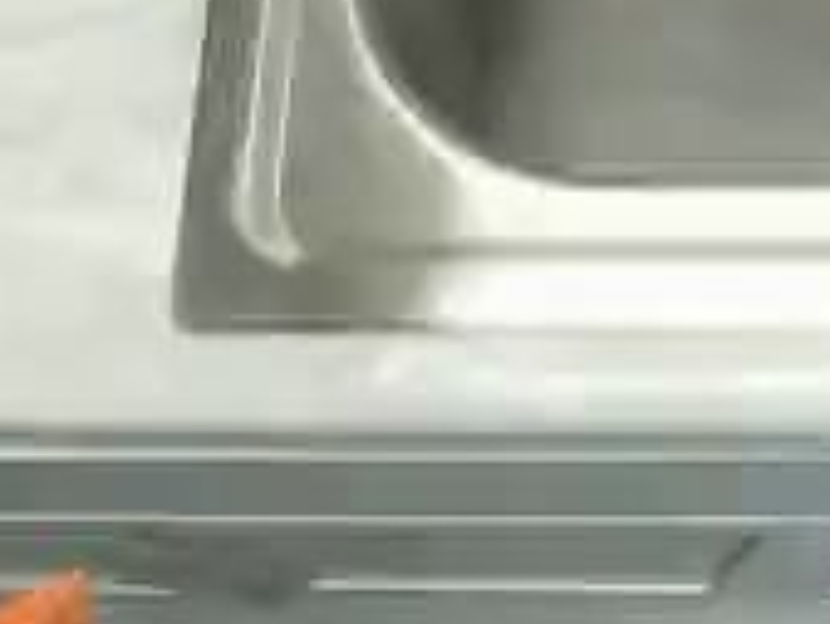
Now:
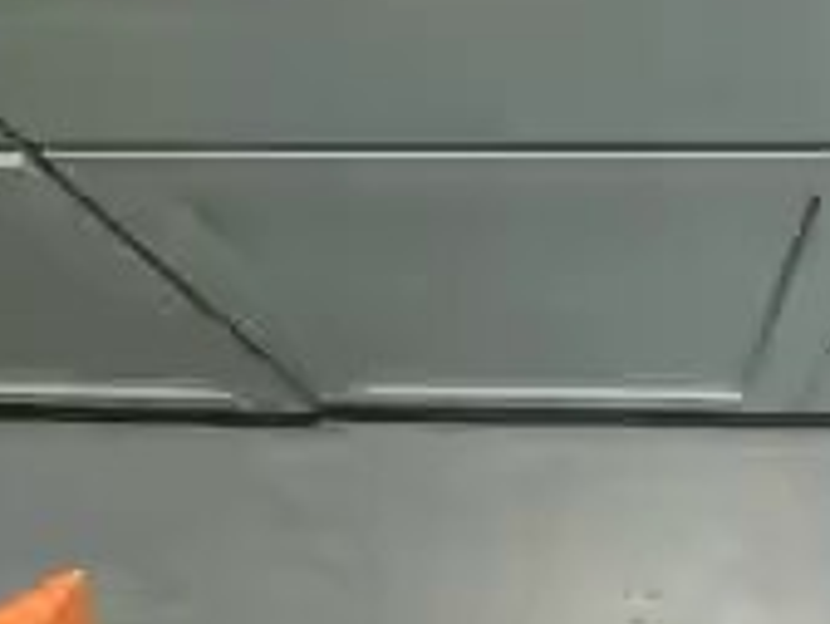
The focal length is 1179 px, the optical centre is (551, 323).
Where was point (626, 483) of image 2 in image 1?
out of view
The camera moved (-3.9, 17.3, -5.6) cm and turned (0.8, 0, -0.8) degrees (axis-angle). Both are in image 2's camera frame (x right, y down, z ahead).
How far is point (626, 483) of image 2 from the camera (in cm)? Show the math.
Same point in image 1: out of view, so can't triangulate
Depth ≈ 113.9 cm
